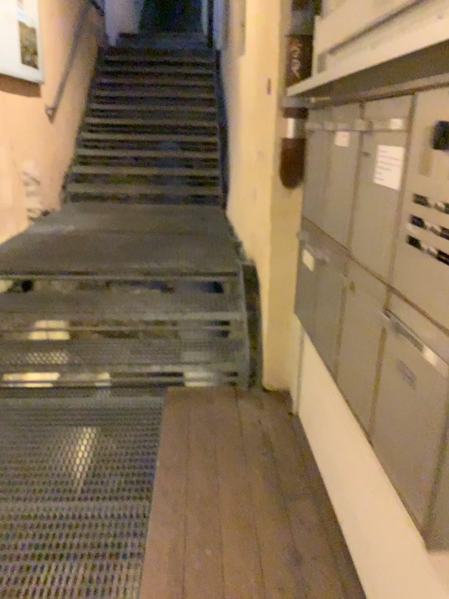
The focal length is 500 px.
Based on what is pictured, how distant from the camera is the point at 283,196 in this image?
2209 millimetres

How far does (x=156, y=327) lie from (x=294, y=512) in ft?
4.19

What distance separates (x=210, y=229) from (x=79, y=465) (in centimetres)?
252

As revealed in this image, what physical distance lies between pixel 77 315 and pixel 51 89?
2.79 metres

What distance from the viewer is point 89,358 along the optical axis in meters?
2.60

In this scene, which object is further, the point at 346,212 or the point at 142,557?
the point at 142,557

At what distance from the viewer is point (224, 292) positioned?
2998 mm

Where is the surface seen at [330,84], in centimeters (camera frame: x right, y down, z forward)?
(32, -62, 149)

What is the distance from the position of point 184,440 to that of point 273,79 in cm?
162

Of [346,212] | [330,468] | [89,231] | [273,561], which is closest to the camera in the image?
[346,212]

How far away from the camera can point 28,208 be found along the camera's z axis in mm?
4113

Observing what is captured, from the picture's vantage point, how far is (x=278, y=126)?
84.4 inches

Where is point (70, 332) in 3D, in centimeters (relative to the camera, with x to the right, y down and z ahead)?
(-83, 21, 270)

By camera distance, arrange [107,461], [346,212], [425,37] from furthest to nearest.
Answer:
1. [107,461]
2. [346,212]
3. [425,37]

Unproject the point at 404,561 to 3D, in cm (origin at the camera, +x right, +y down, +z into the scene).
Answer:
(43, 64, 118)

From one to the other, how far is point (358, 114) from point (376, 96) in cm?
13

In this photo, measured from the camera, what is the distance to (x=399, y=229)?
1.02 m

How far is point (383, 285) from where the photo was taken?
1112 mm

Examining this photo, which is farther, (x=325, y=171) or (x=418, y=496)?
(x=325, y=171)

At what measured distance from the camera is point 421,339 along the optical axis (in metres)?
0.93

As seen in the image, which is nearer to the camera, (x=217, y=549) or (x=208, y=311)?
(x=217, y=549)

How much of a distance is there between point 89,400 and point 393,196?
1887 mm

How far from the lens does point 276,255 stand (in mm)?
2371
